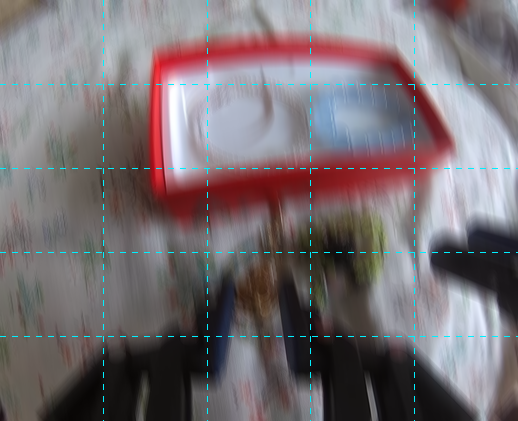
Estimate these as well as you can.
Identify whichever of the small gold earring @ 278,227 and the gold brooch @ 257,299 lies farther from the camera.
small gold earring
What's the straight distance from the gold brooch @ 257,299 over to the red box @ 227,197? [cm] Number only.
5.5
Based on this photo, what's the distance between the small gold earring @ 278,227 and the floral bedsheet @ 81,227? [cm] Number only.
13.0
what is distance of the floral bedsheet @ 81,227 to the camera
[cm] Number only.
12.2
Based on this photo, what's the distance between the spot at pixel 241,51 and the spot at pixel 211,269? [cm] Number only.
13.3
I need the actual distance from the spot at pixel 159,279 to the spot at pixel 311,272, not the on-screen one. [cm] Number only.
9.0
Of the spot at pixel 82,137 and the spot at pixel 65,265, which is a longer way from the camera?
spot at pixel 82,137
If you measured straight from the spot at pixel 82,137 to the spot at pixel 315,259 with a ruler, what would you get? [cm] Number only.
19.4
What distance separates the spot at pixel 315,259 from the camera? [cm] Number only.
13.8
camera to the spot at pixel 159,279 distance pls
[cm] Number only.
12.6
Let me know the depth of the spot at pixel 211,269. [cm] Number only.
13.2
